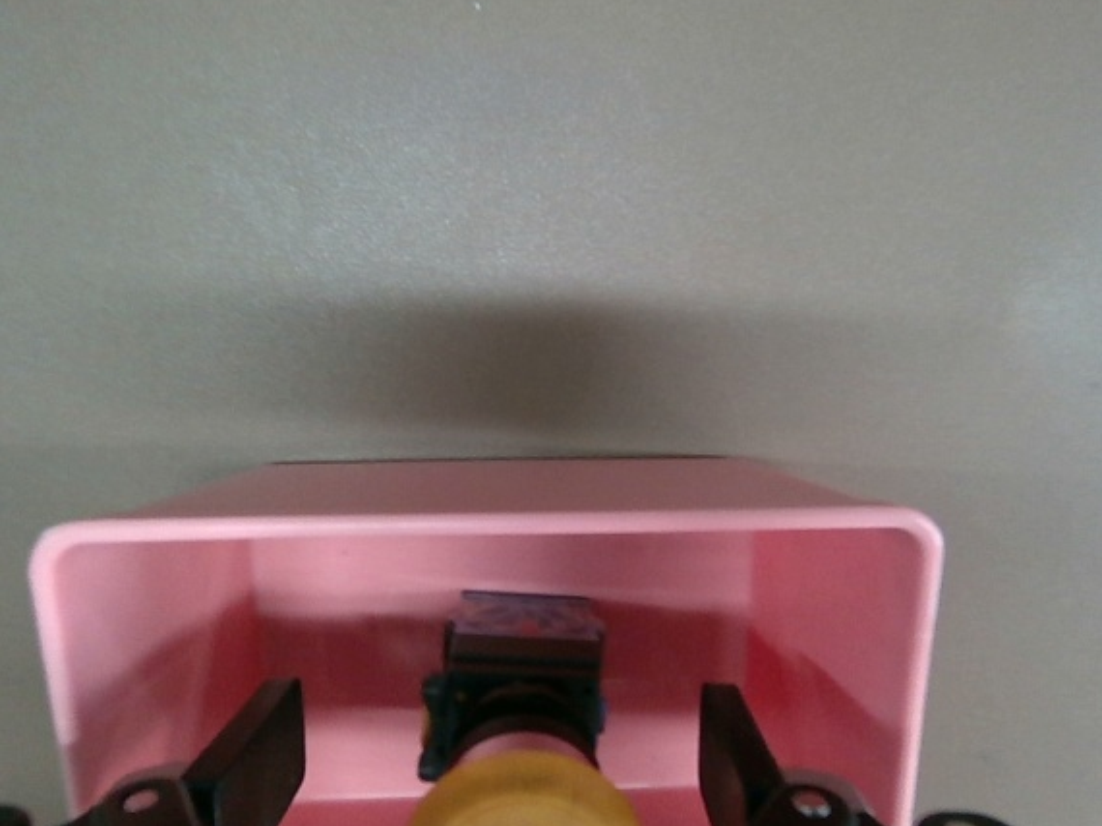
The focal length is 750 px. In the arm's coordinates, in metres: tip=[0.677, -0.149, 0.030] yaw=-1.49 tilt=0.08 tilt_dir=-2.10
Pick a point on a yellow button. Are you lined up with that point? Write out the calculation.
Yellow button: pixel (517, 825)
Going straight down, the gripper lands at: (508, 708)
Gap right in the picture: about 0.001 m
Gap up in the picture: about 0.007 m (measured parallel to the ground, though from here the point appears below the landing spot)
Picture right, in the arm's axes = (cos(yaw), sin(yaw)) = (cos(-1.49), sin(-1.49)) = (0.081, -0.997)
Picture up, in the arm's axes = (-sin(yaw), cos(yaw)) = (0.997, 0.081)
Move = gap right * picture right + gap up * picture up = 0.001 * (0.081, -0.997) + 0.007 * (0.997, 0.081) = (0.007, 0.000) m
New position = tip + move = (0.677, -0.149) + (0.007, 0.000) = (0.684, -0.149) m
Length of the move = sqrt(0.007^2 + 0.000^2) = 0.007 m
Lined up (within 0.02 m)? 0.007 < 0.02, so yes
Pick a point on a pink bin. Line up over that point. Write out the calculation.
Pink bin: pixel (727, 569)
Going straight down, the gripper lands at: (508, 708)
Gap right in the picture: about 0.058 m
Gap up in the picture: about 0.018 m
Picture right, in the arm's axes = (cos(yaw), sin(yaw)) = (cos(-1.49), sin(-1.49)) = (0.081, -0.997)
Picture up, in the arm's axes = (-sin(yaw), cos(yaw)) = (0.997, 0.081)
Move = gap right * picture right + gap up * picture up = 0.058 * (0.081, -0.997) + 0.018 * (0.997, 0.081) = (0.023, -0.056) m
New position = tip + move = (0.677, -0.149) + (0.023, -0.056) = (0.700, -0.205) m
Length of the move = sqrt(0.023^2 + (-0.056)^2) = 0.061 m
Lined up before the move (within 0.02 m)? 0.061 >= 0.02, so no
